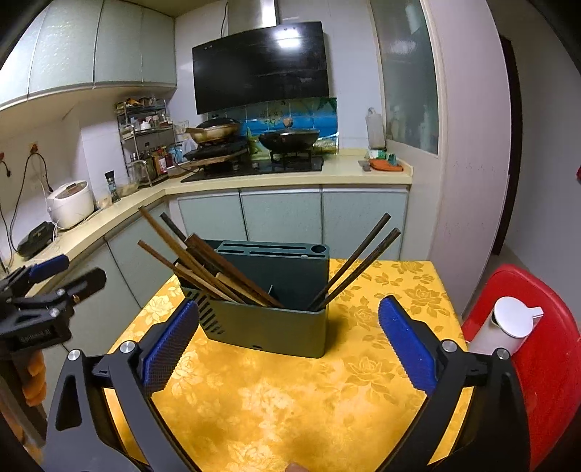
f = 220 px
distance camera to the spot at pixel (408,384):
0.239m
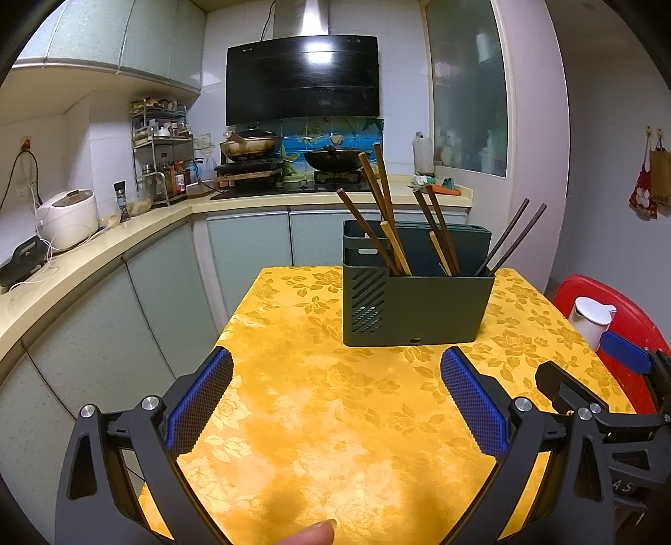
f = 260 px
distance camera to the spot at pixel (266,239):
1.033m
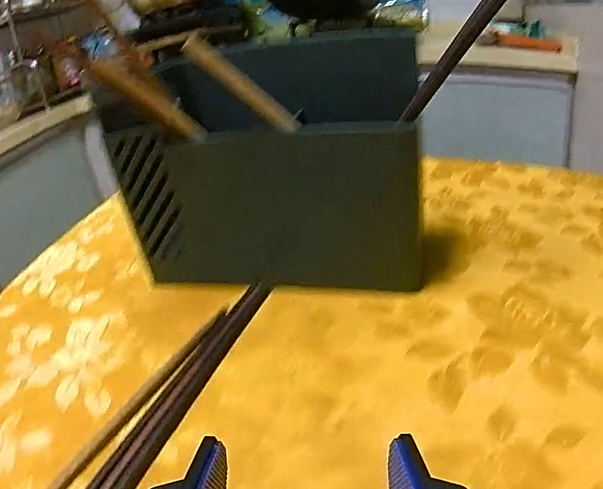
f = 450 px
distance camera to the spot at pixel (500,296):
0.276m
